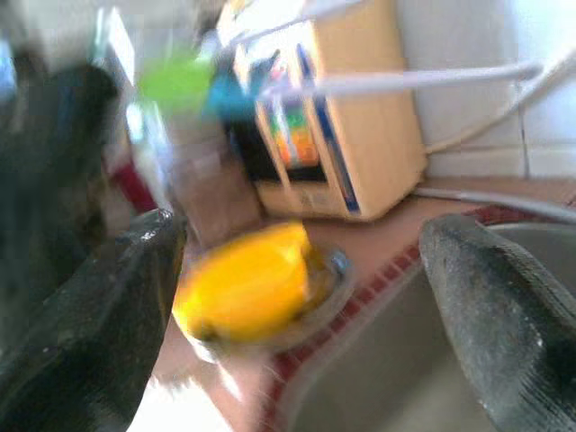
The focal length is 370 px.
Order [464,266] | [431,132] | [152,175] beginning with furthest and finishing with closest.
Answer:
[152,175] > [431,132] > [464,266]

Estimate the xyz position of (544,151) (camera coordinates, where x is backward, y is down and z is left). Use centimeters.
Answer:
(-38.5, -6.3, -27.6)

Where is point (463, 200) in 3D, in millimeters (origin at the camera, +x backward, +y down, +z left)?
(-410, -12, -201)

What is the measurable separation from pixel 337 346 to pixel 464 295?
249mm

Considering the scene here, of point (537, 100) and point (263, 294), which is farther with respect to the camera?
point (537, 100)

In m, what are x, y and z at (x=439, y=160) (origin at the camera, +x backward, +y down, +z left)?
(-0.486, -0.068, -0.205)

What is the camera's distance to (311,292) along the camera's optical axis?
313 mm

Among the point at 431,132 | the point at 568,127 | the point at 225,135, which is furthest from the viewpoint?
the point at 225,135

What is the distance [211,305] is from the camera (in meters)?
0.304

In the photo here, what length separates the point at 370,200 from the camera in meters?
0.404

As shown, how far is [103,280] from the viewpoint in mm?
63

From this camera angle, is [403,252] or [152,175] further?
[152,175]

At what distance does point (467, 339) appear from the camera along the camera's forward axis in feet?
0.249

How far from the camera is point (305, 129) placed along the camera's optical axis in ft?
1.342

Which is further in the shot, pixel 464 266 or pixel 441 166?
pixel 441 166

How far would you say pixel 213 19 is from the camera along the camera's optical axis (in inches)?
17.35

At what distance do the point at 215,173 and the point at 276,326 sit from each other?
0.283m

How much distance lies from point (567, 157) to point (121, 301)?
1.478 feet

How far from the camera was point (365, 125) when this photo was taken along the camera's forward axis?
39.1cm

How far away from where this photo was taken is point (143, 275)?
0.070 meters

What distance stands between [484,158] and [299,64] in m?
0.254

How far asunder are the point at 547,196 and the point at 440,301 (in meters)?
0.358

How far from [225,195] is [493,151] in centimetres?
35.5
